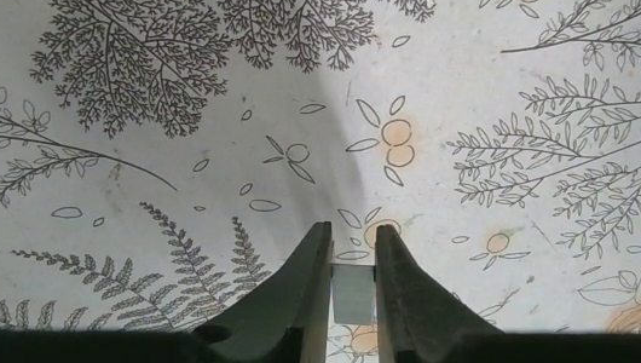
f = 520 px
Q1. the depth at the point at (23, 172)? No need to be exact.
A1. 6 in.

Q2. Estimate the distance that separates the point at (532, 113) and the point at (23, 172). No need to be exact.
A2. 6 in.

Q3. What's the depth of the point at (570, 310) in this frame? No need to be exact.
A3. 8 in.

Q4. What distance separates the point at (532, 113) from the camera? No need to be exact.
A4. 6 in.

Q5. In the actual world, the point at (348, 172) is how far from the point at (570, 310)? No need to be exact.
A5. 4 in.

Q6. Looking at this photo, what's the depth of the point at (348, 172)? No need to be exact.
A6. 7 in.

